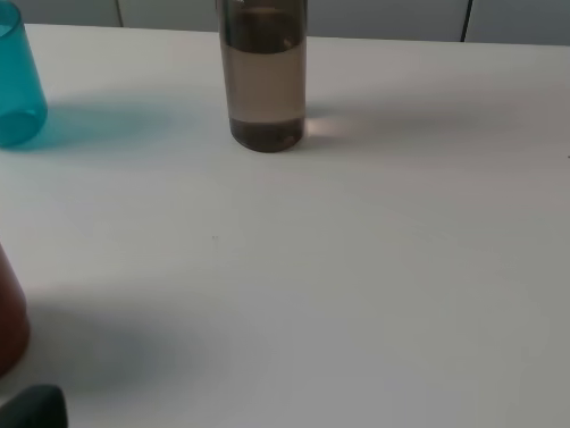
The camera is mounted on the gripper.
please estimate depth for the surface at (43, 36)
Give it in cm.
65.6cm
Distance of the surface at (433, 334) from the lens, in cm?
42.7cm
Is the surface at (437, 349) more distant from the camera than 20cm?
yes
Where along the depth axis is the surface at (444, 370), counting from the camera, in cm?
40.8cm
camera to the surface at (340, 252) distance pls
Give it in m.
0.474m
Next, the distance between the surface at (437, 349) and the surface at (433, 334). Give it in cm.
1.1cm
